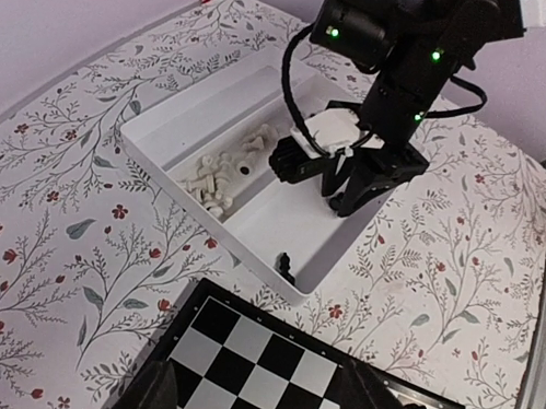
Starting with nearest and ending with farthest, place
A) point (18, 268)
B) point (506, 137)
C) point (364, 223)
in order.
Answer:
point (18, 268) < point (364, 223) < point (506, 137)

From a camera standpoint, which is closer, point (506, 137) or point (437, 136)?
point (437, 136)

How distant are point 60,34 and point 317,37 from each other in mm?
385

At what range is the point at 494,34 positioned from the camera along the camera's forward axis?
21.6 cm

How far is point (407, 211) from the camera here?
426mm

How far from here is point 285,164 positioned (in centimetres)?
28.9

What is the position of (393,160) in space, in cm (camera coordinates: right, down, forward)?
(10.5, -3.8, 31.3)

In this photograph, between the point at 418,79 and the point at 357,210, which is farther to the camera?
the point at 357,210

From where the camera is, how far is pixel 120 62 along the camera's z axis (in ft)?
1.59

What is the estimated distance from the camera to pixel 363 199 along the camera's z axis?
36.0cm

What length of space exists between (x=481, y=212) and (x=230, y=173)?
335 millimetres

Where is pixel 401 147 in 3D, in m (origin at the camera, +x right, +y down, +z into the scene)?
(0.117, -0.051, 0.324)

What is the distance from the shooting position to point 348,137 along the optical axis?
0.31 meters

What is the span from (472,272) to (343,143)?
237mm

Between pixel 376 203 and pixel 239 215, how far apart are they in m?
0.16

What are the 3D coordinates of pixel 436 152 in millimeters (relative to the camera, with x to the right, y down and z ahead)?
(233, -72, 496)

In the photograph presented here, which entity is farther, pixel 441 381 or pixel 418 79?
pixel 441 381

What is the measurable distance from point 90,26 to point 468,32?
1.656 ft

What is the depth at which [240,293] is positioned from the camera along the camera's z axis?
0.34 m

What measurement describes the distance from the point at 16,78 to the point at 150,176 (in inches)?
10.21

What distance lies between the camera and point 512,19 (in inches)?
8.28

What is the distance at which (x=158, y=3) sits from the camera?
567 millimetres

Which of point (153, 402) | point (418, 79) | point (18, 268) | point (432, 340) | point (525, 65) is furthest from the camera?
point (525, 65)
